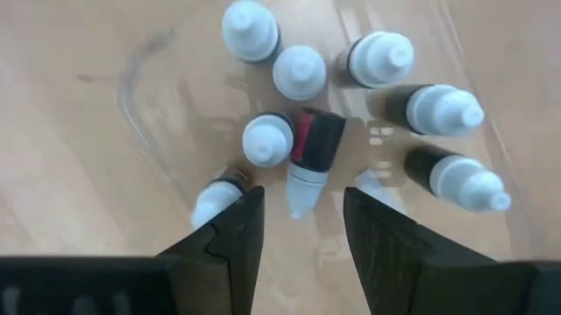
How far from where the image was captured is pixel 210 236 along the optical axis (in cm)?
6.5

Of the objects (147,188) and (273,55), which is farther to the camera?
(147,188)

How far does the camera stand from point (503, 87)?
12.3 cm

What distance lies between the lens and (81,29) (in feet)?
0.42

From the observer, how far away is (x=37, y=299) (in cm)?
3.4

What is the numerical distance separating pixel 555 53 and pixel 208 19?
149mm

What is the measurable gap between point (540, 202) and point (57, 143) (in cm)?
24.0

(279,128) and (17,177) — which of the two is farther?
(17,177)

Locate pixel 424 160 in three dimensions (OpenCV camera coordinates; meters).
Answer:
(0.060, 0.002, 0.116)

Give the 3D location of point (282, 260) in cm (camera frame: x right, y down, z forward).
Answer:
(0.2, 5.5, 15.1)

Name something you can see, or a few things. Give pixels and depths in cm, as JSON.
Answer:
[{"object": "red label", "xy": [303, 134], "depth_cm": 11.1}]

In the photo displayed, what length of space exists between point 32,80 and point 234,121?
0.324 ft

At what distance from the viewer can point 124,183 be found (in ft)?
0.47

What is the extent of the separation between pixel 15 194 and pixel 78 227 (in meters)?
0.04

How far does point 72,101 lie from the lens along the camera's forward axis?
13.5 centimetres

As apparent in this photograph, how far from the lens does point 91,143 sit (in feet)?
0.46

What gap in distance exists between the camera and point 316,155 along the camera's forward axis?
0.11 meters

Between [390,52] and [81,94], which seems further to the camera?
[81,94]
